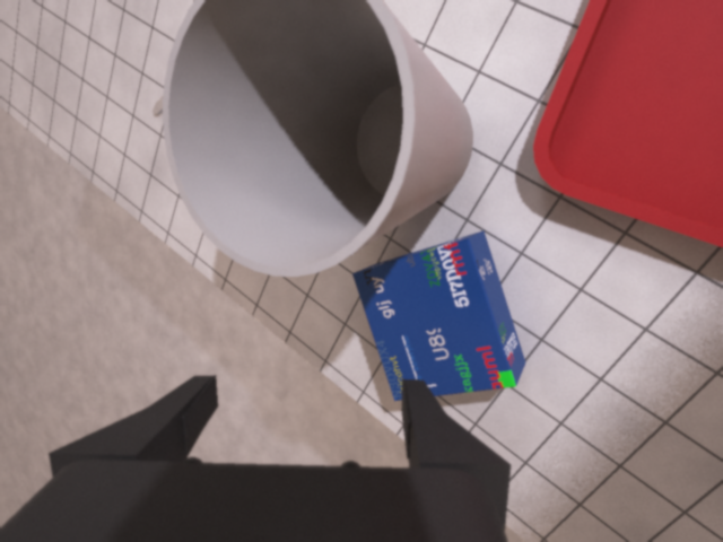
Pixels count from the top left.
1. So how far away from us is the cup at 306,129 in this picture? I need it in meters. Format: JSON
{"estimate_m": 0.205}
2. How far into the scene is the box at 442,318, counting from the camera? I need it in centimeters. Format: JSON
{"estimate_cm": 20.6}
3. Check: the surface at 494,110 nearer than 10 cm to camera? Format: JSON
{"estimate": false}
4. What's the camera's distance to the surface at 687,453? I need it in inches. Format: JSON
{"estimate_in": 7.7}
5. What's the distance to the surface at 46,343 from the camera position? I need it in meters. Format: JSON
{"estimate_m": 1.861}
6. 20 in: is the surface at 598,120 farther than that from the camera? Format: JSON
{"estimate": false}
